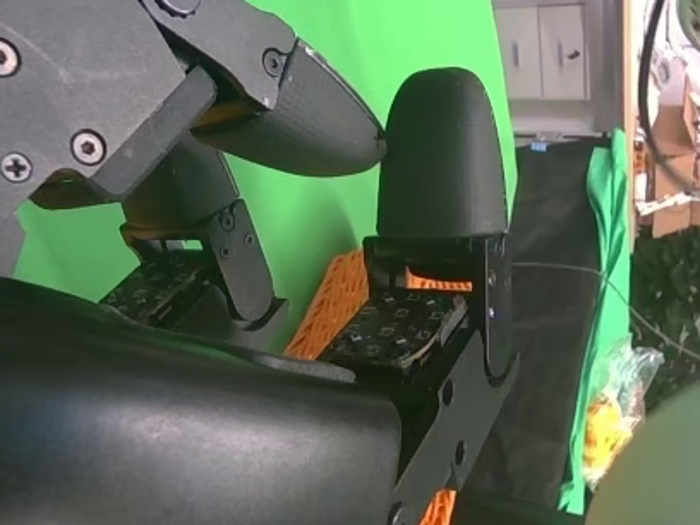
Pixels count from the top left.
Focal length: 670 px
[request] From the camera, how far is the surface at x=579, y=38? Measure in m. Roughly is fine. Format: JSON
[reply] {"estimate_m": 1.9}
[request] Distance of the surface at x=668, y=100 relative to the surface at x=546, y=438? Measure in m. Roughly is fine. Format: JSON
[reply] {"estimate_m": 1.5}
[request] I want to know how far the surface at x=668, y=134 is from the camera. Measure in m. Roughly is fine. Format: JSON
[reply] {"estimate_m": 2.0}
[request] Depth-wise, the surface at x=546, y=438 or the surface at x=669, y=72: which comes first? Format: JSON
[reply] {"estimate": "surface at x=546, y=438"}
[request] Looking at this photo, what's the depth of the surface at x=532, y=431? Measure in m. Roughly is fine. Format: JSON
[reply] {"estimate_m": 1.0}
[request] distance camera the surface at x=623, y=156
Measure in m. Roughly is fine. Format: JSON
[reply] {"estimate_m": 1.3}
